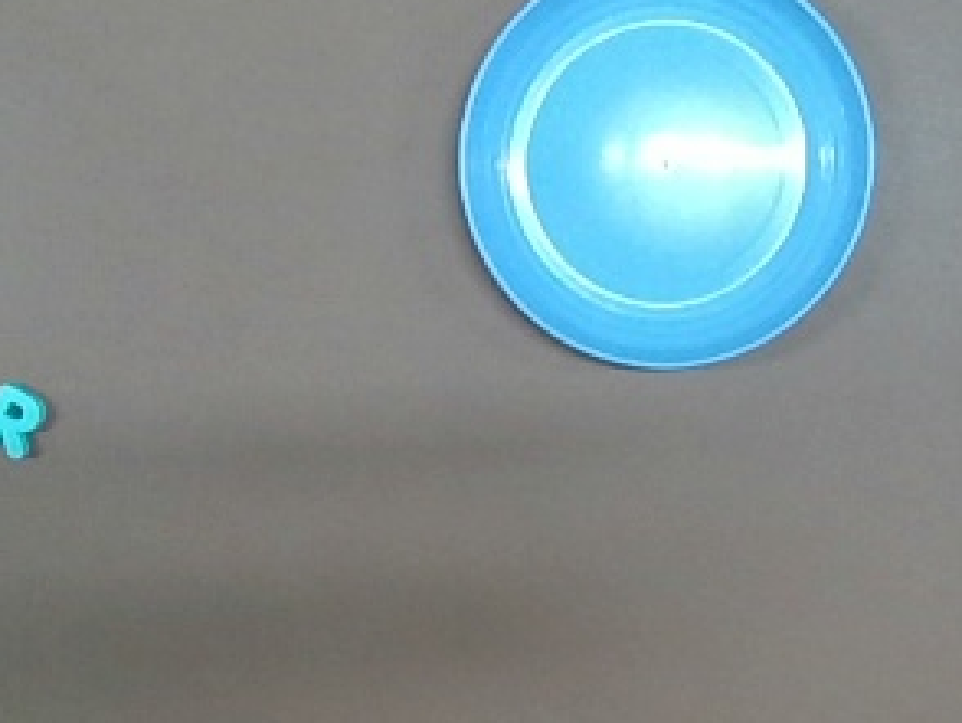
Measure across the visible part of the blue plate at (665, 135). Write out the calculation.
Physical size ≈ 19.6 cm
Opposite edges: (459, 158), (872, 158)
Size in pixels = 872 − 459 = 413 px
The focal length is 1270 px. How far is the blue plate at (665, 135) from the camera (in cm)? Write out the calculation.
Depth = focal length × physical size ÷ size in pixels = 1270 × 19.6 ÷ 413 = 60.3 cm
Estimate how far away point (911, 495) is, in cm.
64.2
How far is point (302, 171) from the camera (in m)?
0.633
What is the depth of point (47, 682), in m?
0.673
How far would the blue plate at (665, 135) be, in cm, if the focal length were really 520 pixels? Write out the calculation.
Depth = focal length × physical size ÷ size in pixels = 520 × 19.6 ÷ 413 = 24.7 cm
